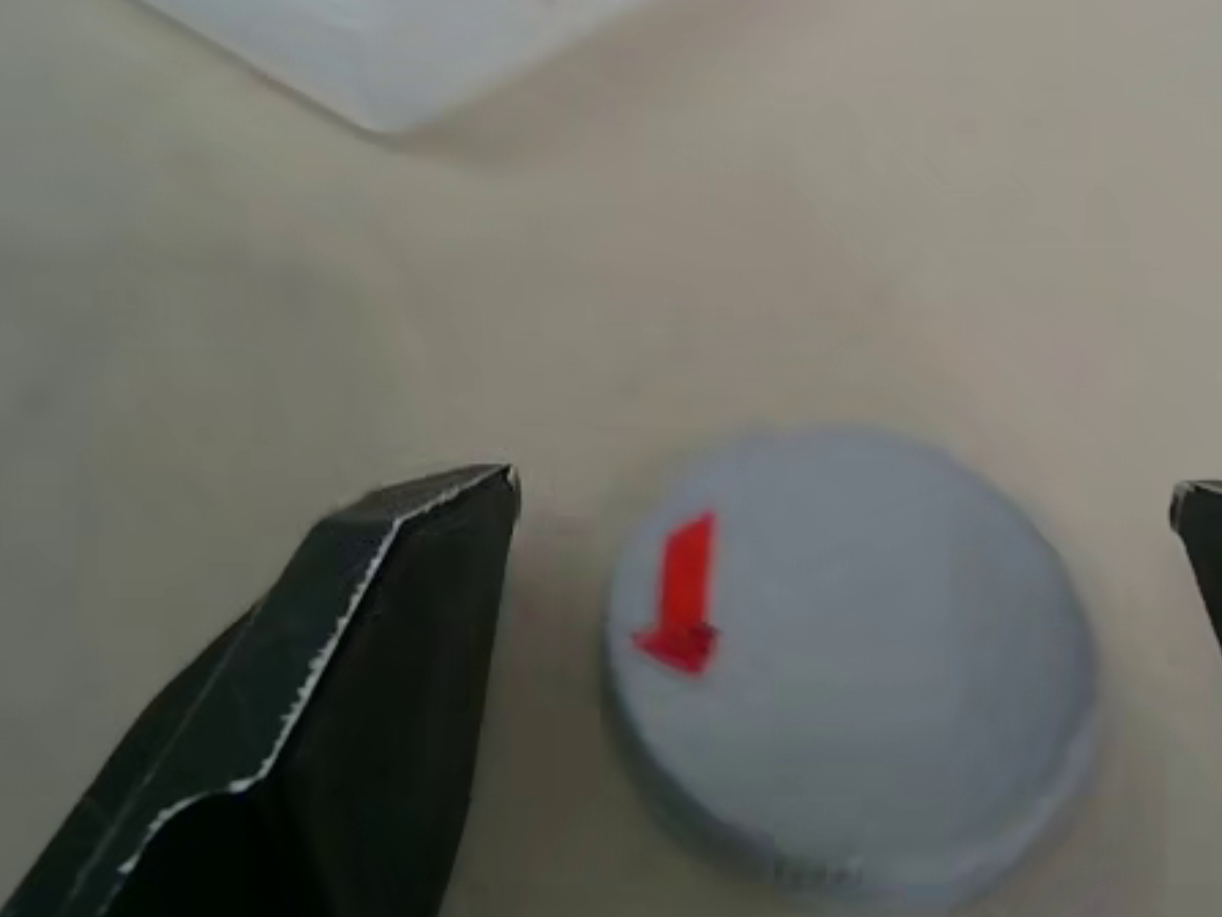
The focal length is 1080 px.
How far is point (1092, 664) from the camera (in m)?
0.101
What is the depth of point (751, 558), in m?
0.105
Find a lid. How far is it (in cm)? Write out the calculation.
Pixel: (849, 664)
Opposite edges: (604, 667), (1097, 667)
Apparent span = 1097 - 604 = 493 px
Physical span ≈ 4.6 cm
Depth = focal length * physical span / apparent span = 1080 * 4.6 / 493 = 10.1 cm
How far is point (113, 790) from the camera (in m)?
0.058
